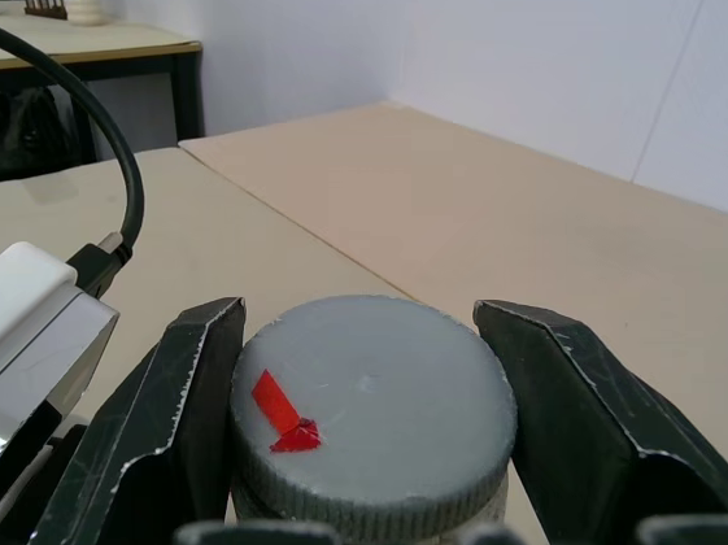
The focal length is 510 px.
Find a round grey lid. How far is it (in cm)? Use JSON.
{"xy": [404, 392], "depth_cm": 7.8}
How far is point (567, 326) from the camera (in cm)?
7.5
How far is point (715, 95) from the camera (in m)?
0.521
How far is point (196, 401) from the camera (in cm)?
6.4
